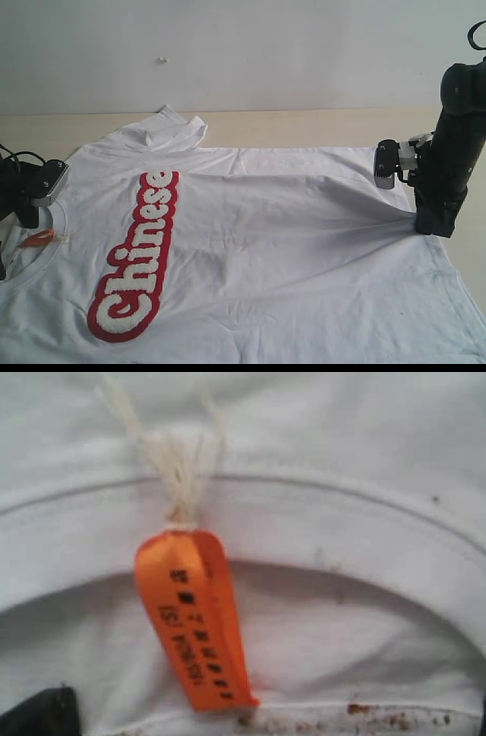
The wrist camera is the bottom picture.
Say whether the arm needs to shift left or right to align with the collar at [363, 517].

Right, no doubt.

